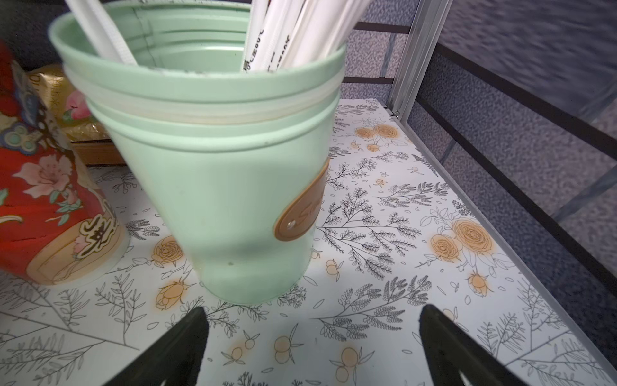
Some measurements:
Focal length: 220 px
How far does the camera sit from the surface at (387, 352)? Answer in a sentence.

It's roughly 6.0 inches from the lens.

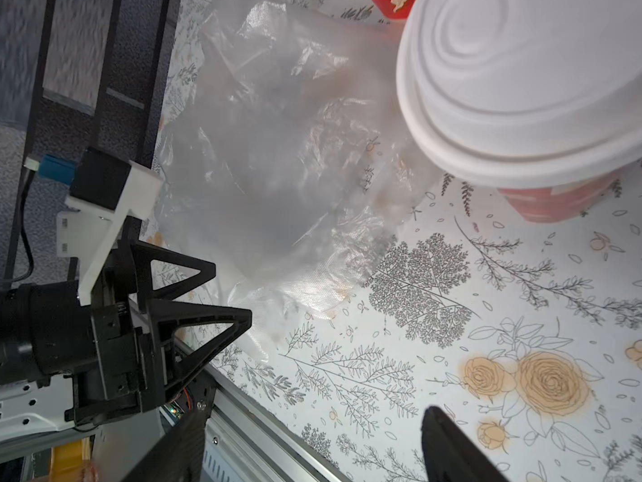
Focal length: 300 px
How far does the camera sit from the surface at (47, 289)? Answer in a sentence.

It's roughly 7.6 inches from the lens.

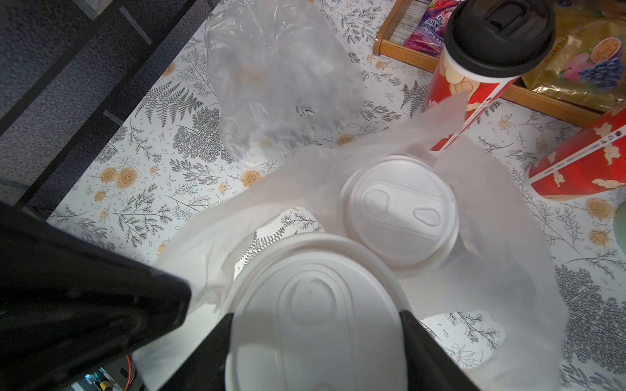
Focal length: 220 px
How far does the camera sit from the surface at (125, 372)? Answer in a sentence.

It's roughly 12.2 inches from the lens.

